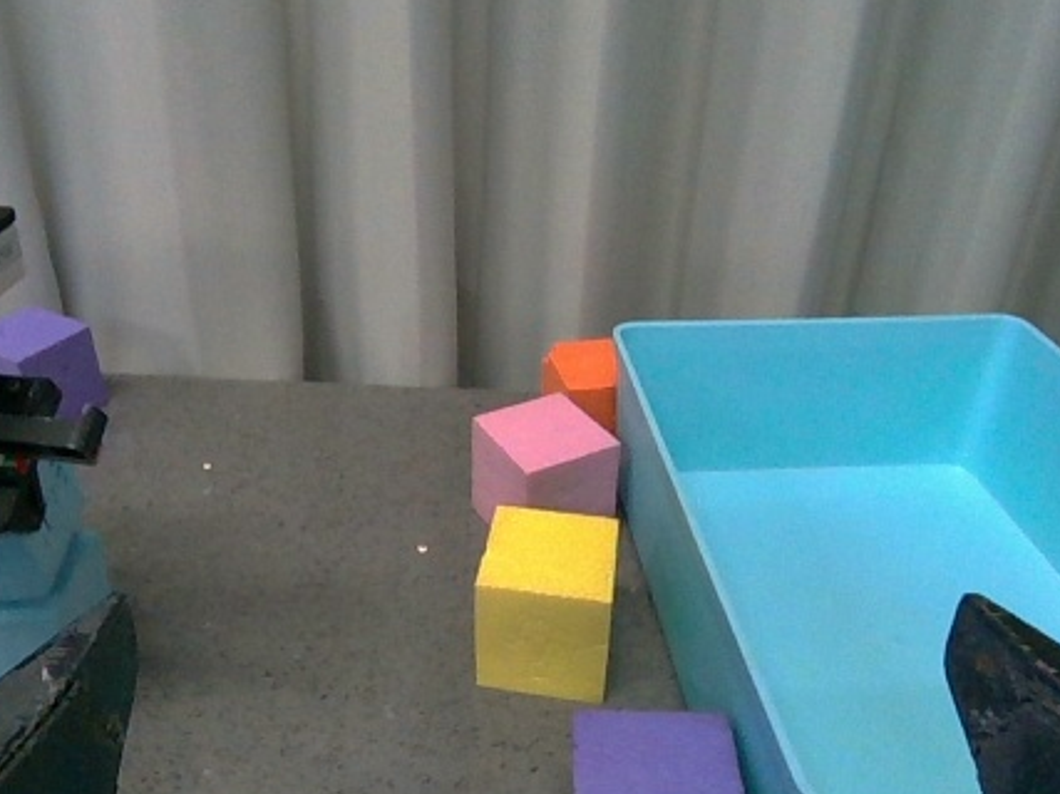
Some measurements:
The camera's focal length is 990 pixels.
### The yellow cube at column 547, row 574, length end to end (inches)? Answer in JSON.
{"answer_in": 3.3}

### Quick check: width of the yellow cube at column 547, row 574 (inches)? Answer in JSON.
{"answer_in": 2.3}

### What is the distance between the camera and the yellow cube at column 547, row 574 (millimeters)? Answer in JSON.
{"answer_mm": 436}

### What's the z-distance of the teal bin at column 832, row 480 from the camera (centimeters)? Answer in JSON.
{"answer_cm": 60.1}

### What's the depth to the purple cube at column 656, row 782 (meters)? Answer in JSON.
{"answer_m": 0.344}

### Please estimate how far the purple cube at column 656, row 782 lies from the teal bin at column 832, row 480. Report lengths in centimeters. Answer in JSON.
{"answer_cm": 31.6}

